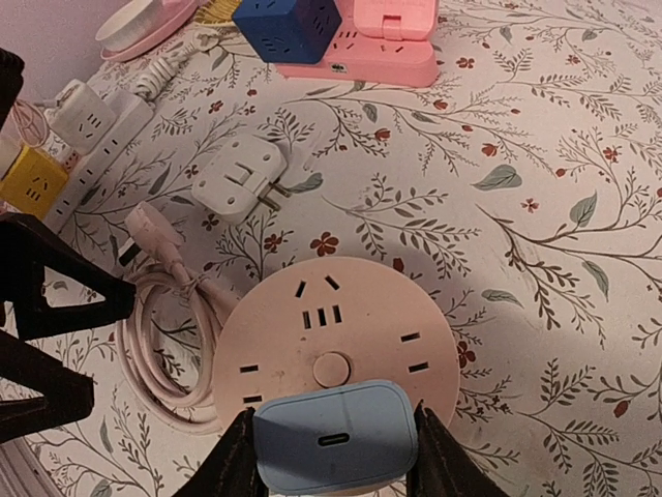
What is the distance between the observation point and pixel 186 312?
0.22 metres

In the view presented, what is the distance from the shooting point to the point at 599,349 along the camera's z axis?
150 mm

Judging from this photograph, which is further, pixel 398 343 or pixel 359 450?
pixel 398 343

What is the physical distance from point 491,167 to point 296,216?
13.5 centimetres

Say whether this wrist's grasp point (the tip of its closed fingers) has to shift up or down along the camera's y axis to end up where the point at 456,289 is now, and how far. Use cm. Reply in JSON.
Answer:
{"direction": "up", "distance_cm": 2.8}

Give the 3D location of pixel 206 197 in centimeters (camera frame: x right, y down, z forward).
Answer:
(-9.1, -3.5, 24.1)

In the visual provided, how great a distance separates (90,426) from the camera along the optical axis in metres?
0.20

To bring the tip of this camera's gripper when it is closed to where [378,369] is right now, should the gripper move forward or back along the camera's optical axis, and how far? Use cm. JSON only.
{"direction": "forward", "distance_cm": 3.4}

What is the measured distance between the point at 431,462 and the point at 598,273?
0.17 meters

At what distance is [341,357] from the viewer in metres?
0.13

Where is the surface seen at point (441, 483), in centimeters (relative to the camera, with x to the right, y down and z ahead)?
(2.3, 5.1, 6.1)

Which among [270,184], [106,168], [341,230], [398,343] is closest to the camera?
[398,343]

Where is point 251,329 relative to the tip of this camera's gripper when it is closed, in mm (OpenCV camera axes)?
(-35, -18, 47)

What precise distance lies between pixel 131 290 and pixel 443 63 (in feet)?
0.94

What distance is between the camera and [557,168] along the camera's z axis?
200mm

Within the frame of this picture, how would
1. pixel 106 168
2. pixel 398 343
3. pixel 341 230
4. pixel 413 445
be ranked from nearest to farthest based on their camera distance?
1. pixel 413 445
2. pixel 398 343
3. pixel 341 230
4. pixel 106 168

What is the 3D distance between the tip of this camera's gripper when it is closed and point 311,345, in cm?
4.4

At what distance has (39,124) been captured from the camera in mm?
237

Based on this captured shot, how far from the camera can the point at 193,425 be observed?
7.26 inches

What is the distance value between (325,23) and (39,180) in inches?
12.14

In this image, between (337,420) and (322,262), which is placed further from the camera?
(322,262)

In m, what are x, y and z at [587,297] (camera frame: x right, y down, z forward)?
(0.145, 0.029, 0.163)

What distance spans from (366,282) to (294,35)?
0.20 metres

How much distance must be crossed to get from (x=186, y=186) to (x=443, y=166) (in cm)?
20.2

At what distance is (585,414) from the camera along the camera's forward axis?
138 millimetres

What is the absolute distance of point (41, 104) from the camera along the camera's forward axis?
0.765 feet

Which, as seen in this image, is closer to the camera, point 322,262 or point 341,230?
point 322,262
